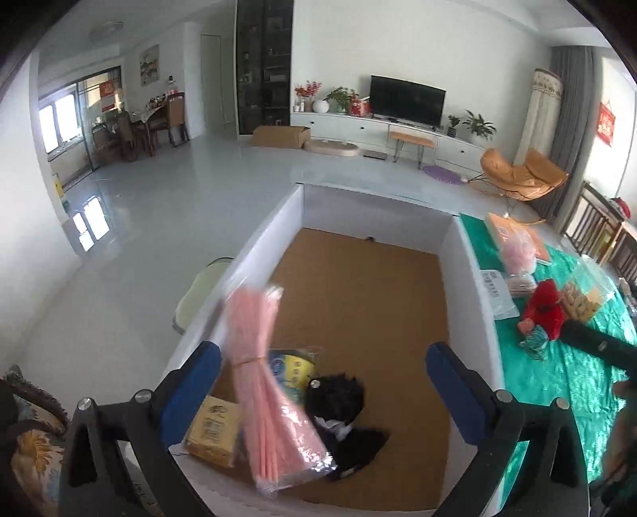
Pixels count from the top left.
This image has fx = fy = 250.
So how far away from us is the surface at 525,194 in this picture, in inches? 54.7in.
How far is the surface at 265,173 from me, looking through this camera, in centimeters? 199.8cm.
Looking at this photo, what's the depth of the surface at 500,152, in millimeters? 2048mm.
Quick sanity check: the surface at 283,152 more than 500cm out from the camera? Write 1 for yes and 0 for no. 0
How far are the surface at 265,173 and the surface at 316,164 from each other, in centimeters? 49.4cm.
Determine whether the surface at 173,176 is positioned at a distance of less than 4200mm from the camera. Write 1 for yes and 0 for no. 1
